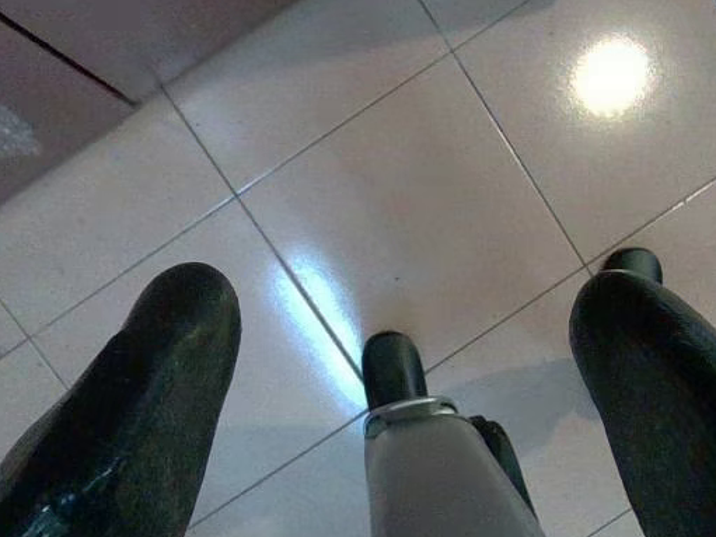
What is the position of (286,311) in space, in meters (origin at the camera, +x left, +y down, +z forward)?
(0.083, 0.050, 0.655)

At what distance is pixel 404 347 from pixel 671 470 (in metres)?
0.567

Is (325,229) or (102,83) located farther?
(325,229)

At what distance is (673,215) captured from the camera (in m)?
0.647

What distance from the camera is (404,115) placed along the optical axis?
0.635 metres

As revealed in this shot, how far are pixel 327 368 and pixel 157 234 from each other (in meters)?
0.247

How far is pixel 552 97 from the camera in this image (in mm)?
631

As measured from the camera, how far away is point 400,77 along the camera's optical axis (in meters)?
0.631

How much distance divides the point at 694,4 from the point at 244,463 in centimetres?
73.1

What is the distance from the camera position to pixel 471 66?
0.630m

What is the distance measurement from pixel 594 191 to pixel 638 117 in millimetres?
95

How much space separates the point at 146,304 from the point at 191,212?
23.00 inches

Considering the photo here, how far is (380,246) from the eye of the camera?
0.646 meters

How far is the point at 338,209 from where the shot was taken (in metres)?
0.644

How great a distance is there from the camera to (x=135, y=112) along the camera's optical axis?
24.94 inches

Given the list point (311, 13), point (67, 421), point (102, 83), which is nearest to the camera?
point (67, 421)

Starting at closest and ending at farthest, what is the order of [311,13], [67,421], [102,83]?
[67,421], [102,83], [311,13]

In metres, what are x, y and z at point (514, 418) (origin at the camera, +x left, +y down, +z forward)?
(-0.187, 0.179, 0.664)

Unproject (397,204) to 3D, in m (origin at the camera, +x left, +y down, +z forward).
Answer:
(-0.044, -0.073, 0.642)

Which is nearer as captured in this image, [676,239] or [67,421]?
[67,421]

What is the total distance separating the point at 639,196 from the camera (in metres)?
0.638

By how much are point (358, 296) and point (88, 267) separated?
310mm

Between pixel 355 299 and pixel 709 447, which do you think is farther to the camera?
pixel 355 299
